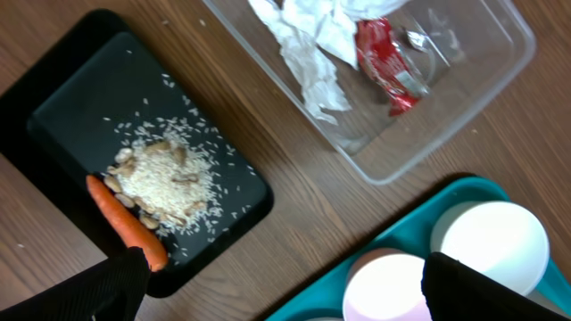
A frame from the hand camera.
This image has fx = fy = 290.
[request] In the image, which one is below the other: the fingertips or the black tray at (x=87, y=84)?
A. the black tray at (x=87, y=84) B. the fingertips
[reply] B. the fingertips
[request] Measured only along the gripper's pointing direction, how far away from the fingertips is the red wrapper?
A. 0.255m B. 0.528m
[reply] A. 0.255m
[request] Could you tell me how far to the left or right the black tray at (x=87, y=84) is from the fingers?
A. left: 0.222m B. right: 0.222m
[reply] A. left: 0.222m
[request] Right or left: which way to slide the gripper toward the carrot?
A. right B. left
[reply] B. left
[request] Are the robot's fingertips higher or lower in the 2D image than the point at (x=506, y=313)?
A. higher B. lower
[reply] A. higher
